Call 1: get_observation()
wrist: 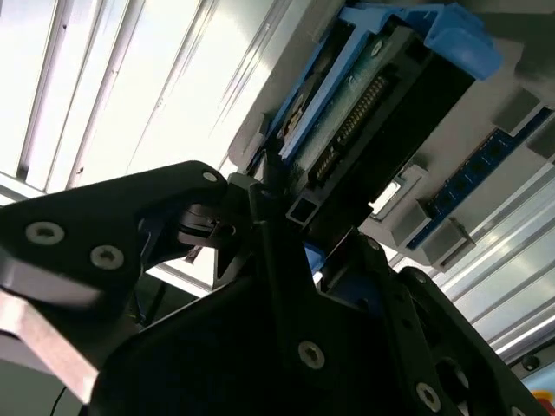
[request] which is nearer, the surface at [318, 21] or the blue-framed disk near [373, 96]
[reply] The blue-framed disk near [373, 96], by the look of it.
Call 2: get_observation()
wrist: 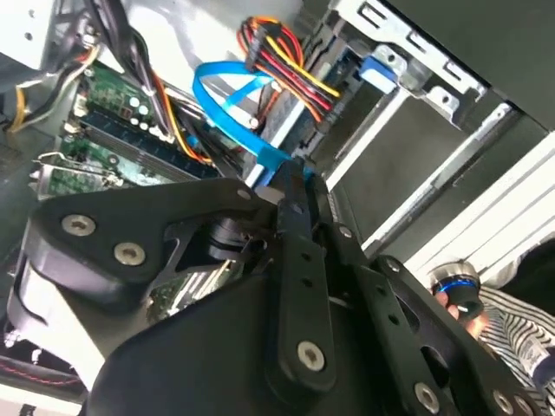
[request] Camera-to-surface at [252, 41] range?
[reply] The surface at [252, 41] sits about 0.163 meters away.
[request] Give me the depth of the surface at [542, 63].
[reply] Roughly 0.145 meters.
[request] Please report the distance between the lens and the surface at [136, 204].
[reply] Estimated at 0.084 meters.
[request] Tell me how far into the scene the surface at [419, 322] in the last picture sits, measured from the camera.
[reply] It's 0.103 meters away.
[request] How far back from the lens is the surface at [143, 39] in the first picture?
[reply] Its depth is about 0.231 meters.
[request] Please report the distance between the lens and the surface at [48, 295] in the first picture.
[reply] About 0.062 meters from the camera.
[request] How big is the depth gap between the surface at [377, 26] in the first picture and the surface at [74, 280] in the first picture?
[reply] Just about 0.051 meters.
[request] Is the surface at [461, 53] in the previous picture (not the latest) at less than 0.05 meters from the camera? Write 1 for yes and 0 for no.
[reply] 0
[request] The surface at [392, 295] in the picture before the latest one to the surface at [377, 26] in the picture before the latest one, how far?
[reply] That's roughly 0.085 meters.
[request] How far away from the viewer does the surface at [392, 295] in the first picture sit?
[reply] The surface at [392, 295] in the first picture sits about 0.093 meters away.
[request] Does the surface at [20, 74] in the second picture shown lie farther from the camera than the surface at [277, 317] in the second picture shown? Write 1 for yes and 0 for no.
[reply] 1
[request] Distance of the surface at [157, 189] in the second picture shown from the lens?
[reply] Somewhere near 0.092 meters.
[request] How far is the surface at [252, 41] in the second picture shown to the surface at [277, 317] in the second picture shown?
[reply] approx 0.139 meters
